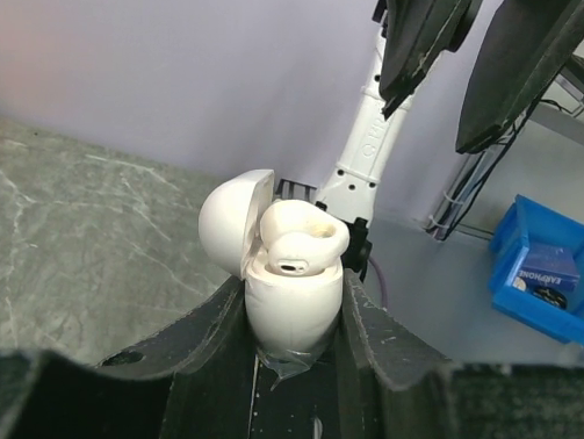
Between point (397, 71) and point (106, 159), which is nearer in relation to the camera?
point (397, 71)

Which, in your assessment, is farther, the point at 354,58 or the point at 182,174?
the point at 182,174

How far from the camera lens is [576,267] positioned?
758 millimetres

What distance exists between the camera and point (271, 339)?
9.3 centimetres

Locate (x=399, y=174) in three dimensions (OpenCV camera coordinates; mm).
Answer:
(195, -81, 812)

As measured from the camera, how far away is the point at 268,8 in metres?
0.666

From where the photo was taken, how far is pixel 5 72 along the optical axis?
74.0 cm

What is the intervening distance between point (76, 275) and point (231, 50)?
39.8cm

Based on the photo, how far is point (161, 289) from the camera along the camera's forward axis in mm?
541

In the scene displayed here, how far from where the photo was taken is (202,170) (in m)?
0.817

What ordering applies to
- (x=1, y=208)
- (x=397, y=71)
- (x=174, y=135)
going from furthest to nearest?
(x=174, y=135), (x=1, y=208), (x=397, y=71)

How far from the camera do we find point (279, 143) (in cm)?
78.5

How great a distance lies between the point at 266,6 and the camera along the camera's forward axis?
66.4cm

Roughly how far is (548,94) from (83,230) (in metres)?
0.713

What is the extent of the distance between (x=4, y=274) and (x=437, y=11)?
533 millimetres

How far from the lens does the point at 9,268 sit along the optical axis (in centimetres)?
50.6

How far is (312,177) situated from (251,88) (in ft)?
0.618

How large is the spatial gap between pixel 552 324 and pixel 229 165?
1.918 feet

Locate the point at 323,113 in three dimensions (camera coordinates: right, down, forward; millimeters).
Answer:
(52, -175, 751)

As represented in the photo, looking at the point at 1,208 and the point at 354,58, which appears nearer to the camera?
the point at 1,208

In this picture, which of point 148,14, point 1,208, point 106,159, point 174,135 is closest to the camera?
point 1,208

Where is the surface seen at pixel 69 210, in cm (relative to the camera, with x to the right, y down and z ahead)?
(-29.0, -1.1, 60.7)
